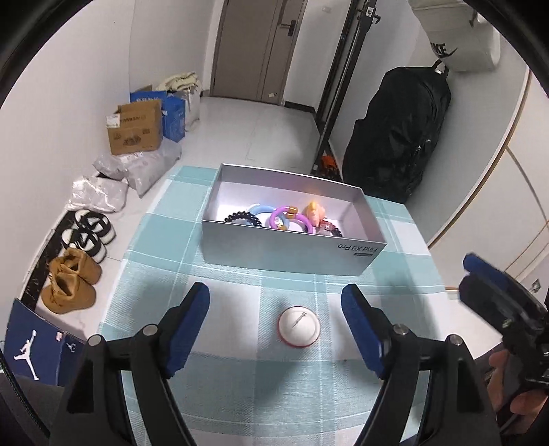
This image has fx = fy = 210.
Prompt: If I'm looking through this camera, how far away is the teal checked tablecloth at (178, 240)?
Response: 8.7 inches

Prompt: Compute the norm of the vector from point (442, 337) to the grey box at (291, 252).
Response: 9.4 inches

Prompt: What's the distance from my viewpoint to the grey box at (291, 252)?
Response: 7.8 inches

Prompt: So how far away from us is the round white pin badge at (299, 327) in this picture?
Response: 7.2 inches

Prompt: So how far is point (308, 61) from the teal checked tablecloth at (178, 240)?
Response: 93.7 inches

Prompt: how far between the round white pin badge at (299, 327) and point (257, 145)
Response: 51.7 inches

